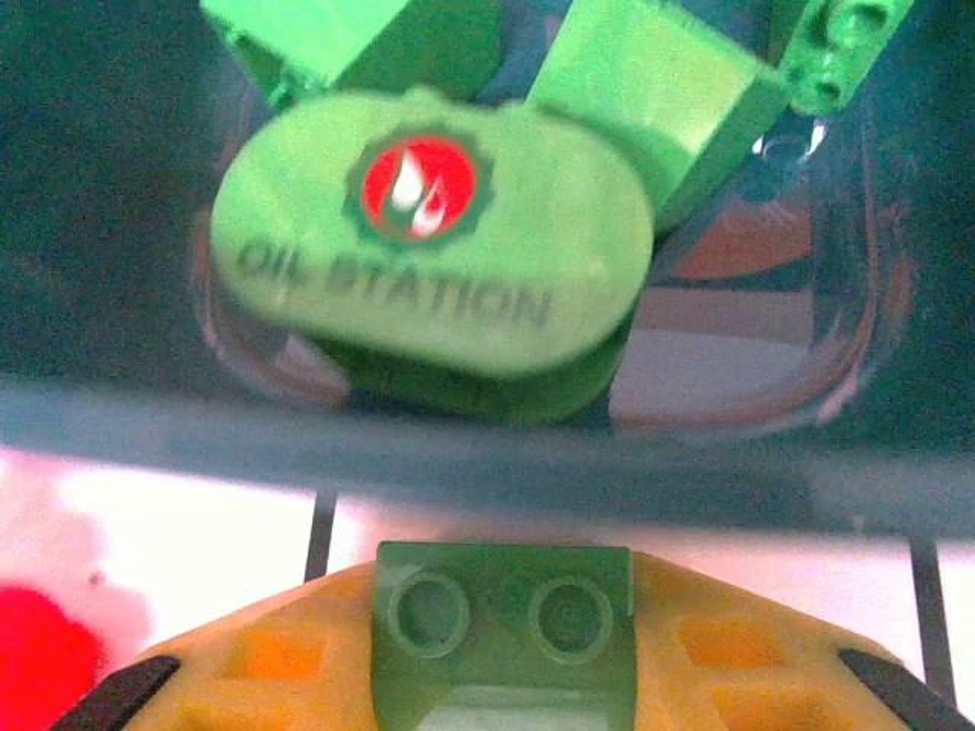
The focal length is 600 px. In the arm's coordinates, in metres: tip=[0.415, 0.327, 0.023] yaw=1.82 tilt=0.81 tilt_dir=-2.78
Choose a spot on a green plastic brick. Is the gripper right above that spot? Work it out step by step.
Green plastic brick: pixel (503, 617)
Where the gripper would land: (500, 593)
Gap right in the image ≈ 0.003 m
Gap up in the image ≈ -0.003 m
Image right, in the arm's axes = (cos(yaw), sin(yaw)) = (cos(1.82), sin(1.82)) = (-0.247, 0.969)
Image up, in the arm's axes = (-sin(yaw), cos(yaw)) = (-0.969, -0.247)
Move = gap right × image right + gap up × image up = 0.003 × (-0.247, 0.969) + (-0.003) × (-0.969, -0.247) = (0.002, 0.004) m
Goal = tip + move = (0.415, 0.327) + (0.002, 0.004) = (0.417, 0.331) m
Length of the move = √(0.002² + 0.004²) = 0.004 m
Lined up (within 0.02 m)? 0.004 < 0.02, so yes
